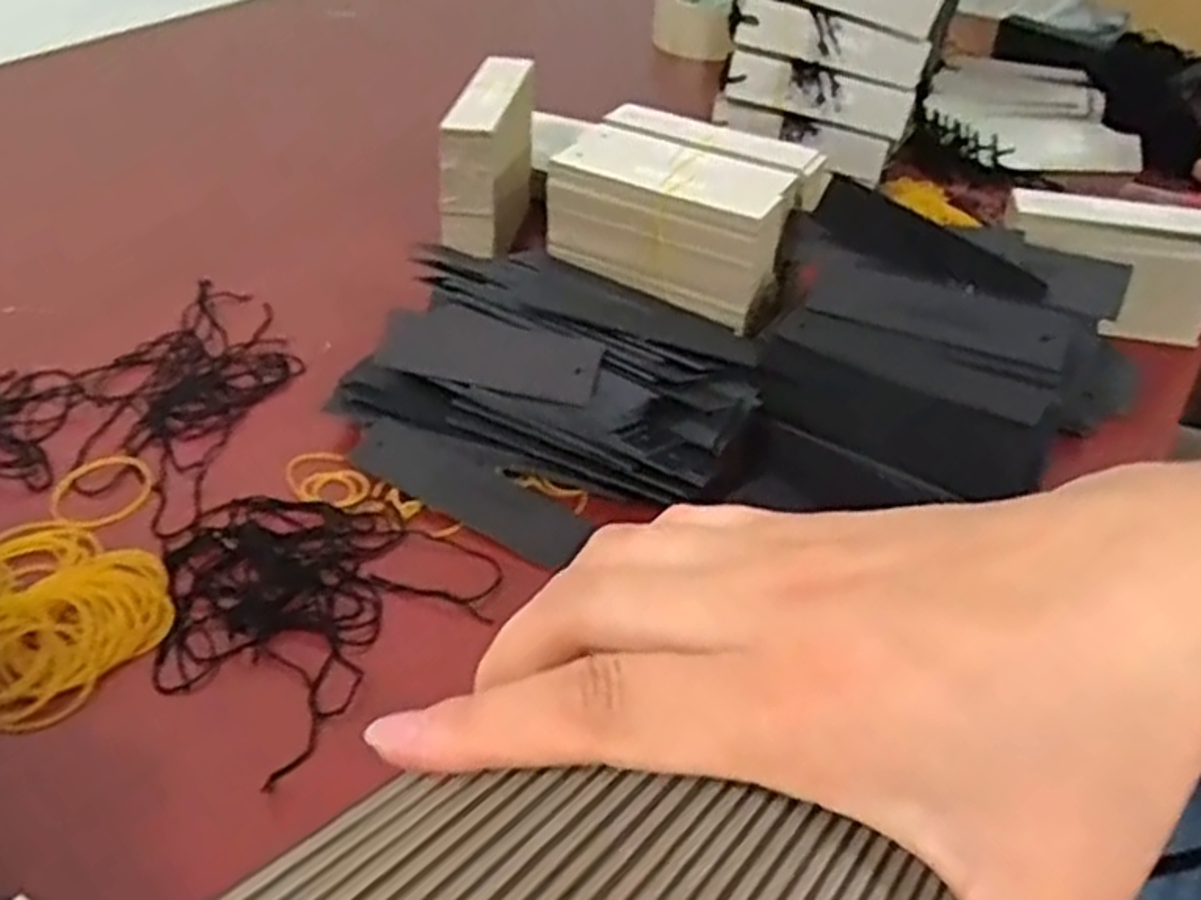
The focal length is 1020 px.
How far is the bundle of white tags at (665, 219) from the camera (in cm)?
59.8
